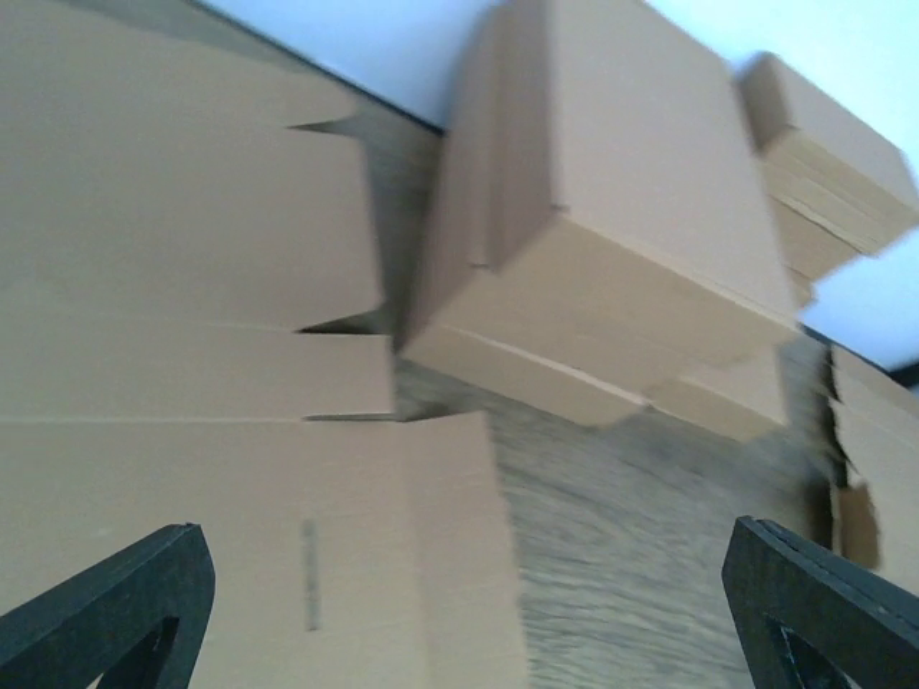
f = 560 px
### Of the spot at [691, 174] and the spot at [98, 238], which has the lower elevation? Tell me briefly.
The one that's lower is the spot at [98, 238].

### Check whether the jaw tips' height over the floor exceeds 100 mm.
yes

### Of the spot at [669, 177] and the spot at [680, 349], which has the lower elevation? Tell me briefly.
Of the spot at [669, 177] and the spot at [680, 349], the spot at [680, 349] is lower.

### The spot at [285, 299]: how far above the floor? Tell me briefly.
Measured up from the floor, the spot at [285, 299] is at 0 mm.

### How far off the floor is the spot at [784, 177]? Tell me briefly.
Relative to the floor, the height of the spot at [784, 177] is 172 mm.

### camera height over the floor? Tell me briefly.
The camera is 344 mm above the floor.

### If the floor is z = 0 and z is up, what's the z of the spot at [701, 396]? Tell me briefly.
Measured up from the floor, the spot at [701, 396] is at 40 mm.

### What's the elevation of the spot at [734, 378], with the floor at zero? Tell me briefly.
Relative to the floor, the height of the spot at [734, 378] is 52 mm.

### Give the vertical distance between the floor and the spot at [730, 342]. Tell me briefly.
Measured up from the floor, the spot at [730, 342] is at 153 mm.

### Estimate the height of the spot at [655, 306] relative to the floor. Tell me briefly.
Measured up from the floor, the spot at [655, 306] is at 154 mm.

